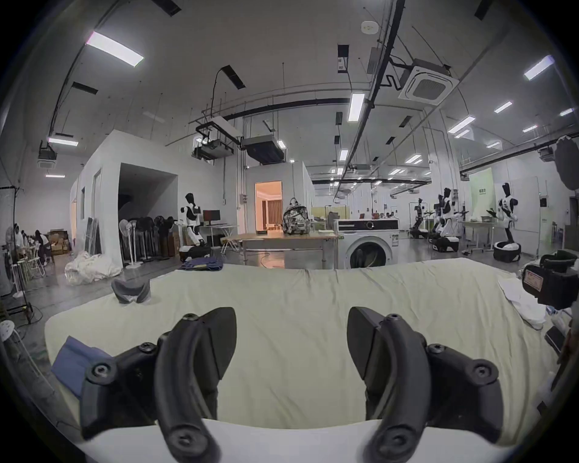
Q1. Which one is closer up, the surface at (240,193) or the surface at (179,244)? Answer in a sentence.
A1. Pretty sure it's the surface at (179,244).

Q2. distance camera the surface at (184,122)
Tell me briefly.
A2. Roughly 4.90 metres.

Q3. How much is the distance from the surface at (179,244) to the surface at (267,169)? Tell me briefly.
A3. About 4.29 metres, straight-line.

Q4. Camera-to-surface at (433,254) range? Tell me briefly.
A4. 3.16 metres or so.

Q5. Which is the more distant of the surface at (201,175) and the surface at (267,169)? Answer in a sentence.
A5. It's the surface at (267,169).

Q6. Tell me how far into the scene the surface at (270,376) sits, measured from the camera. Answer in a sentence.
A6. It's roughly 0.27 metres from the lens.

